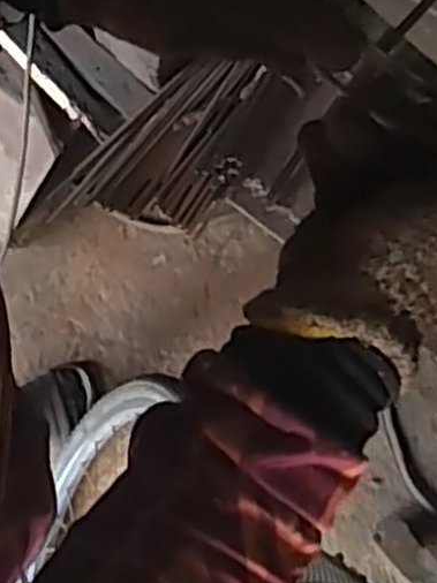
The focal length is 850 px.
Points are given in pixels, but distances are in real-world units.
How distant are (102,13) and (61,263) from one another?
1022mm

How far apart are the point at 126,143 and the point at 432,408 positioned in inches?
27.03

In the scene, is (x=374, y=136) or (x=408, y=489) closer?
(x=374, y=136)

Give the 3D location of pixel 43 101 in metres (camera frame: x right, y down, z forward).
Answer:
(-0.231, -0.249, 1.097)

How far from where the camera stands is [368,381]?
0.357 m

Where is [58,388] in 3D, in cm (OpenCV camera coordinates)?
(-24.3, 14.6, 131.2)

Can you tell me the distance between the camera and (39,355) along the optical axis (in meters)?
1.308

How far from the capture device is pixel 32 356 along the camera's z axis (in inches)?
51.37

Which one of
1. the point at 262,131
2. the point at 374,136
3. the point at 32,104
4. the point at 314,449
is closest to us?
the point at 314,449

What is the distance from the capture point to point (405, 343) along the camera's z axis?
349mm

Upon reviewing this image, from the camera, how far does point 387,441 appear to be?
1.328m

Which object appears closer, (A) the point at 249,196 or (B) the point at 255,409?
(B) the point at 255,409

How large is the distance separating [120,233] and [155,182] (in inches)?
16.25

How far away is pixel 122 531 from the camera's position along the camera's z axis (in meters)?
0.350

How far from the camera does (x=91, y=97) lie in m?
1.112

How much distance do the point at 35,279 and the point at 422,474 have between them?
66.5 cm

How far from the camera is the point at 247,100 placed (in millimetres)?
949

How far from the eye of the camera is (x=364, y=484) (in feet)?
4.426

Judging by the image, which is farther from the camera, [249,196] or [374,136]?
[249,196]

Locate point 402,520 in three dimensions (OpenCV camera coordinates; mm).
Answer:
(268, 330, 1320)

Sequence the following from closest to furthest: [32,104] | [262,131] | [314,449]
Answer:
[314,449]
[262,131]
[32,104]

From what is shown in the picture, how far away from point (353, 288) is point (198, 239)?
39.34 inches
